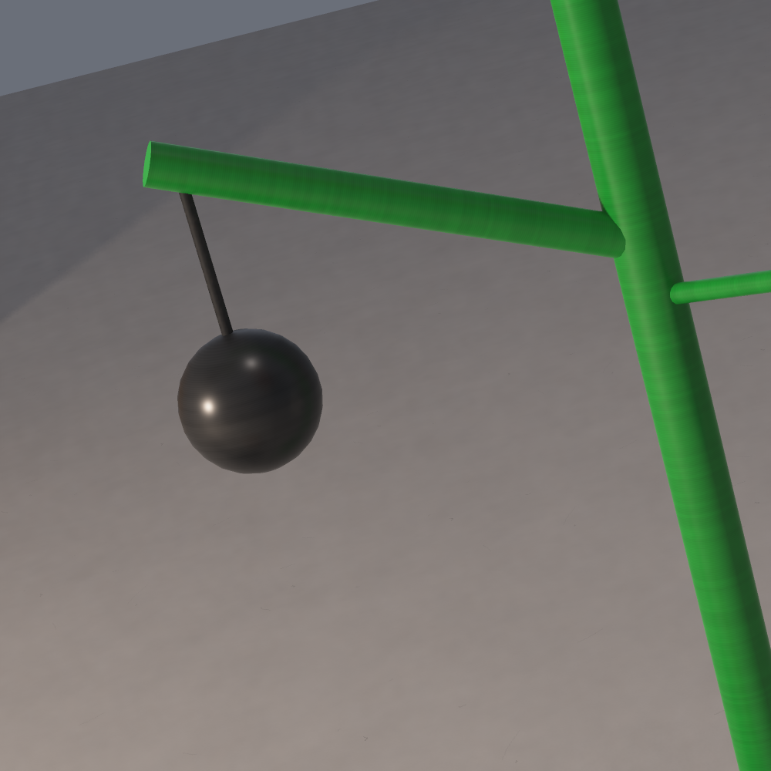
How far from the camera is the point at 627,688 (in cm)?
109.2

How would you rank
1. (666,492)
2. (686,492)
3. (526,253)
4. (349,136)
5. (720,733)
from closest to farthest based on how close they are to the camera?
(686,492) < (720,733) < (666,492) < (526,253) < (349,136)

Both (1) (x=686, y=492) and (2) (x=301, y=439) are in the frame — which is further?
(1) (x=686, y=492)

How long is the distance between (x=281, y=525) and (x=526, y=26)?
7.731ft

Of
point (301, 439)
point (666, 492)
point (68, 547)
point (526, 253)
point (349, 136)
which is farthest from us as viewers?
point (349, 136)

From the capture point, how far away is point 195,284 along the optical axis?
235.7 centimetres

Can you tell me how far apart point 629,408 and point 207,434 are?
0.964m

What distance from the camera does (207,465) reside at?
1677 mm

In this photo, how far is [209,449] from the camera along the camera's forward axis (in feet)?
1.958

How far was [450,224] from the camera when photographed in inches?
23.80

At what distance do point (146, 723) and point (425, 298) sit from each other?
85.9cm

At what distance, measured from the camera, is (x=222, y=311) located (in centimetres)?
60.0

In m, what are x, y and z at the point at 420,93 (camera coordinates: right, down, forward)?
(0.056, -0.464, 3.279)

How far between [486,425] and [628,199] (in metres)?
0.973

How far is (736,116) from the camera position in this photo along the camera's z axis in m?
2.439

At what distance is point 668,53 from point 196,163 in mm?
2500

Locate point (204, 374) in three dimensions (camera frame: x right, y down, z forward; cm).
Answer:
(-5.2, -0.3, 59.3)

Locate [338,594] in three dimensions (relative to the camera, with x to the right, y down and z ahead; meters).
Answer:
(-0.031, 0.135, 1.331)

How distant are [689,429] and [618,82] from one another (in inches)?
4.29

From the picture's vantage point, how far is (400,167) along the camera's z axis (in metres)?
2.711

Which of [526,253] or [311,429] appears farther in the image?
[526,253]

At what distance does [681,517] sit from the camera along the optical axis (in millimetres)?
644

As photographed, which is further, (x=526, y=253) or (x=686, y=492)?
(x=526, y=253)
